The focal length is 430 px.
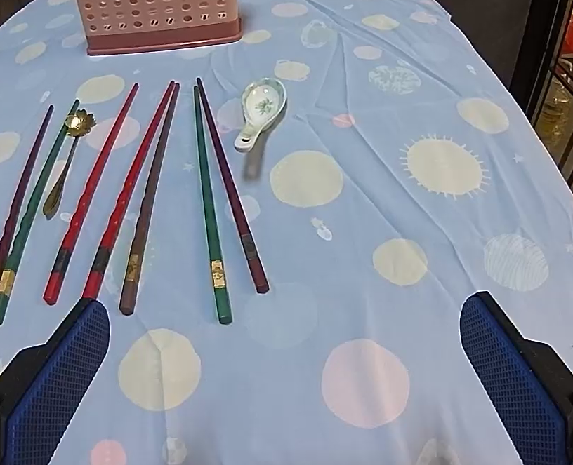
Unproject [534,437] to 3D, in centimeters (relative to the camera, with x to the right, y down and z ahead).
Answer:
(5.1, 4.4, 7.3)

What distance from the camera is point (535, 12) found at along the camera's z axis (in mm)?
927

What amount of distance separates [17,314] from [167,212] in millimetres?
124

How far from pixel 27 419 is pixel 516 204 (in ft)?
1.023

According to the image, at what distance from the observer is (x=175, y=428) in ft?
0.645

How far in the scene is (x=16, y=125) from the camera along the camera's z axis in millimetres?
356

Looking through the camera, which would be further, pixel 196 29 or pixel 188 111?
pixel 196 29

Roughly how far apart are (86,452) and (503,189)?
319 mm

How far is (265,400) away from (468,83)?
34.6 cm

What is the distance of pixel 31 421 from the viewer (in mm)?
70

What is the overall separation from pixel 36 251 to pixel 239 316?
5.95 inches

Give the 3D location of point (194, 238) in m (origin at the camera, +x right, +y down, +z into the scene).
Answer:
(-0.059, 0.004, 0.273)

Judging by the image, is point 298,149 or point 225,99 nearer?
point 298,149

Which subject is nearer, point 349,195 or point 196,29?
point 349,195

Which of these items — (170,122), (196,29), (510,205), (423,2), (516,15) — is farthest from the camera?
(516,15)

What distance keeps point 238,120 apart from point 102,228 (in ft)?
0.469

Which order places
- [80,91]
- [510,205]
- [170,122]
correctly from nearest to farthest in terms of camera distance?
[510,205]
[170,122]
[80,91]

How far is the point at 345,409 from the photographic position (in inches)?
8.01

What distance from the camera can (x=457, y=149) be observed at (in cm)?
32.4

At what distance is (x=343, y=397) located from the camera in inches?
8.18

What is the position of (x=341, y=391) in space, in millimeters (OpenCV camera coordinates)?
(28, 81, 210)

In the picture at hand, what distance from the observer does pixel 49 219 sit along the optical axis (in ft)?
0.928

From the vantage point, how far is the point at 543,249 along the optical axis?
260mm
